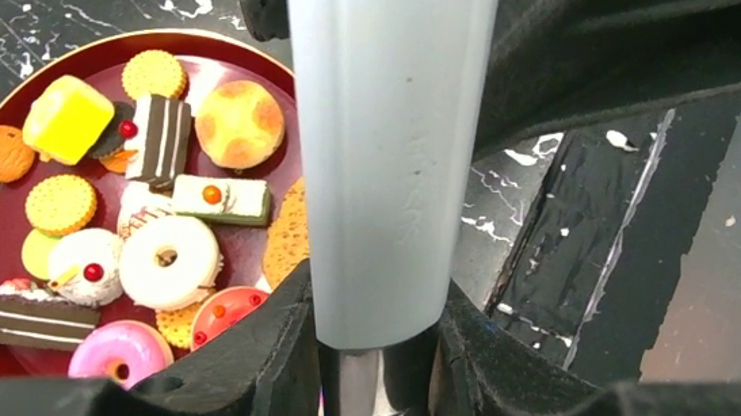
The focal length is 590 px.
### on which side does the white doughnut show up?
left

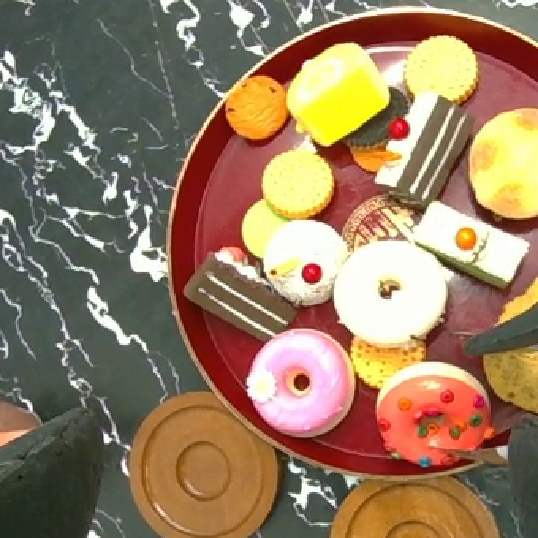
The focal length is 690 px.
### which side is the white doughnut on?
right

